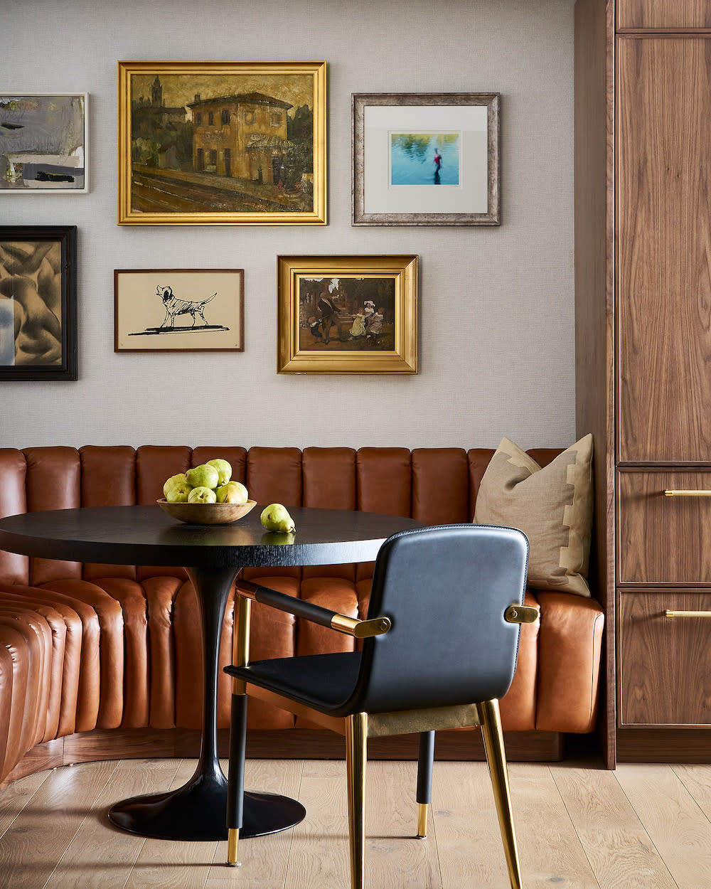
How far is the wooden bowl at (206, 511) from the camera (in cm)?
221.1
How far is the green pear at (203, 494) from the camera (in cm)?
219.1
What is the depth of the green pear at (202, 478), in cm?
223.4
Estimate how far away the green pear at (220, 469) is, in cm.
231.6
